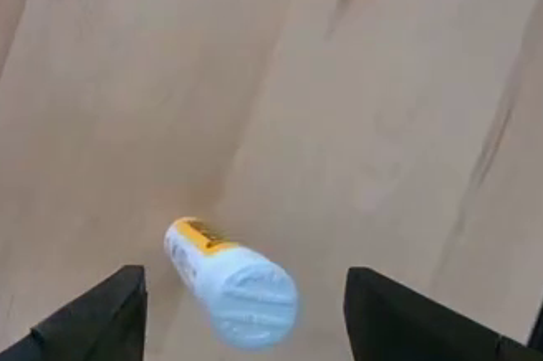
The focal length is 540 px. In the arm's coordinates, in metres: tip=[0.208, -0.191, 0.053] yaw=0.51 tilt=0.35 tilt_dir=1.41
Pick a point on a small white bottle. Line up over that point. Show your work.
Small white bottle: at (232, 287)
Where the gripper would land: (256, 293)
Error right in the picture ≈ -0.005 m
Error up in the picture ≈ 0.002 m
Picture right, in the arm's axes = (cos(yaw), sin(yaw)) = (cos(0.51), sin(0.51)) = (0.873, 0.488)
Picture up, in the arm's axes = (-sin(yaw), cos(yaw)) = (-0.488, 0.873)
Move = error right × picture right + error up × picture up = -0.005 × (0.873, 0.488) + 0.002 × (-0.488, 0.873) = (-0.005, -0.001) m
Goal = tip + move = (0.208, -0.191) + (-0.005, -0.001) = (0.203, -0.192) m
Length of the move = √((-0.005)² + (-0.001)²) = 0.005 m
Lined up before the move (within 0.02 m)? 0.005 < 0.02, so yes
